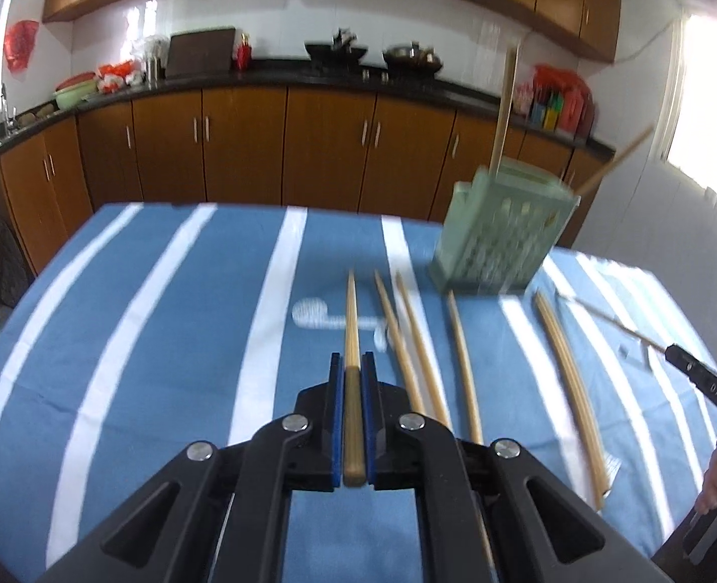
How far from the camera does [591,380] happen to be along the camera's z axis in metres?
0.260

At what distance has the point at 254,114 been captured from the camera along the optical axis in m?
1.116

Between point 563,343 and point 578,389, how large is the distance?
62mm

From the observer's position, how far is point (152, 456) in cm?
15.2

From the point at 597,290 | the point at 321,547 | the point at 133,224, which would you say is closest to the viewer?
the point at 321,547

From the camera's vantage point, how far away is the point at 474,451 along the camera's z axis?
0.072 m

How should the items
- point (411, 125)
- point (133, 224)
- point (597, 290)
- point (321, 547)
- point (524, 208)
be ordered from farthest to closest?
point (411, 125), point (597, 290), point (133, 224), point (524, 208), point (321, 547)

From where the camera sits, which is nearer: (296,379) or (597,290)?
(296,379)

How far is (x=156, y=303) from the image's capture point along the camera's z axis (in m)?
0.252

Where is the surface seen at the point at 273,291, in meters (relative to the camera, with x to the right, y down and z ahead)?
(-0.083, 0.000, 0.293)

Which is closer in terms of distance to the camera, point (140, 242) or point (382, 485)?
point (382, 485)

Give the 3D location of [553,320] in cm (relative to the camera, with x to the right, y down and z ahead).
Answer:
(23.4, 3.5, 31.6)

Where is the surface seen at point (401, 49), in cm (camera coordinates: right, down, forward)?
(22.0, -118.9, 116.4)

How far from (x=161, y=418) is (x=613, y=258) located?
218.0 cm

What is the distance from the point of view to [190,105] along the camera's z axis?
1022 mm

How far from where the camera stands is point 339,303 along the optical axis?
0.967ft

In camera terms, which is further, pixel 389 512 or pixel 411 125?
pixel 411 125

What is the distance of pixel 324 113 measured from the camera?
3.802 feet

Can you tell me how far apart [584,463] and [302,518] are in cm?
23.6

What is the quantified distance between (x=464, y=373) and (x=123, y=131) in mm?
1655

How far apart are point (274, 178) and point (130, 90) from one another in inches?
38.07

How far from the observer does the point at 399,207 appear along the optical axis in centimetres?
151.9

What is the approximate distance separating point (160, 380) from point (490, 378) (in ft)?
0.908
